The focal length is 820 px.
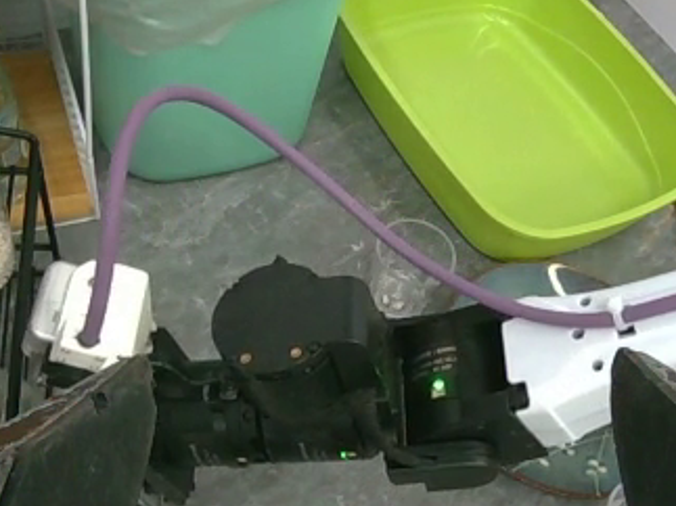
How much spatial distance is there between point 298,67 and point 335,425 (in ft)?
1.180

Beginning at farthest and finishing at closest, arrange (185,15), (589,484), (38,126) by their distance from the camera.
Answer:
(38,126)
(589,484)
(185,15)

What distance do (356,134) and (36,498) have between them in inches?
27.94

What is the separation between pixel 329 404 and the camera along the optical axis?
367 millimetres

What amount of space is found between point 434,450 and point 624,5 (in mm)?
803

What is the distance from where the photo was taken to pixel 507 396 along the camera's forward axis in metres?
0.371

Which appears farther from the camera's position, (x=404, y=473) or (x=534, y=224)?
(x=534, y=224)

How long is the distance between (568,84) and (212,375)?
1.972 ft

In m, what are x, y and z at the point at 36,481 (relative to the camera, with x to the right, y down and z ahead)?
(-0.036, 0.028, 0.101)

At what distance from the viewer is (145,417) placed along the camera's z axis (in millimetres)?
146

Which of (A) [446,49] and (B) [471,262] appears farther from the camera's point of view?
(A) [446,49]

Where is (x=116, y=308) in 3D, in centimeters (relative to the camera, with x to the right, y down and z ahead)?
(-9.8, 2.5, 37.2)

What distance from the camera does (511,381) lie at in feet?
1.228

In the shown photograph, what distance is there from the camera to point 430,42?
0.881 meters

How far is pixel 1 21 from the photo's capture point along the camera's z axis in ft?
2.331

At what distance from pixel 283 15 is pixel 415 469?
348mm

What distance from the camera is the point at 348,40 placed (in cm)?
76.4

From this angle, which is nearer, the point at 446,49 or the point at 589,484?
the point at 589,484

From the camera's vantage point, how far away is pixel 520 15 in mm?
903

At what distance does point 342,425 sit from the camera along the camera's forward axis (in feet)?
1.242

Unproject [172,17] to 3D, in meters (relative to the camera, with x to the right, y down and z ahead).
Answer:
(-0.108, -0.155, 0.551)

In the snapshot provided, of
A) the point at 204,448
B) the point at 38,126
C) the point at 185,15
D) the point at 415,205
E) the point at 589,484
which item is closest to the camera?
the point at 204,448

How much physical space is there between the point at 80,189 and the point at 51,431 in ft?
1.940
